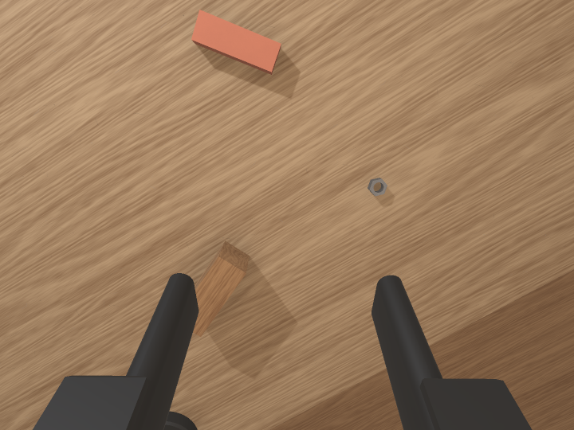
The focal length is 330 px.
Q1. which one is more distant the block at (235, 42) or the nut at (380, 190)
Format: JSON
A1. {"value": "nut"}

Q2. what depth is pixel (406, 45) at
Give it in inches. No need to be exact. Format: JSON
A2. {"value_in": 15}

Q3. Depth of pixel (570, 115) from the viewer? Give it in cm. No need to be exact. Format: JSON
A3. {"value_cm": 40}

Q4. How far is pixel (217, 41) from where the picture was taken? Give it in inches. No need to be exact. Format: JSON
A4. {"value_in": 14}

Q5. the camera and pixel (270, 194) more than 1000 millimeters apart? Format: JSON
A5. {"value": false}

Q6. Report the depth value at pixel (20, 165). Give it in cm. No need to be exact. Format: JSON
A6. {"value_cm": 39}

